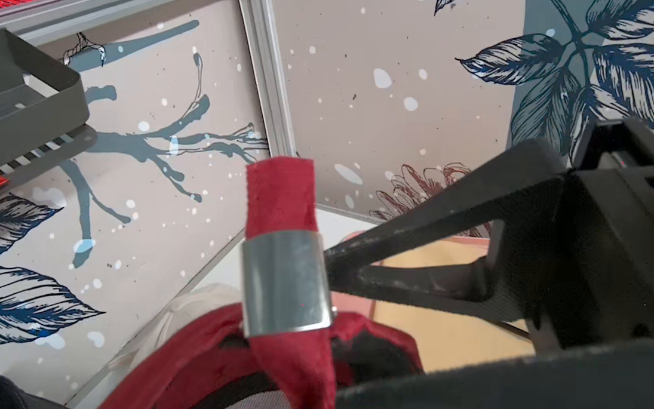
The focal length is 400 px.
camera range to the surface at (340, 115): 75 cm
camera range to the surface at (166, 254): 68 cm
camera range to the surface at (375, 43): 65 cm
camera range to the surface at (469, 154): 67 cm
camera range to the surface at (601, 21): 50 cm
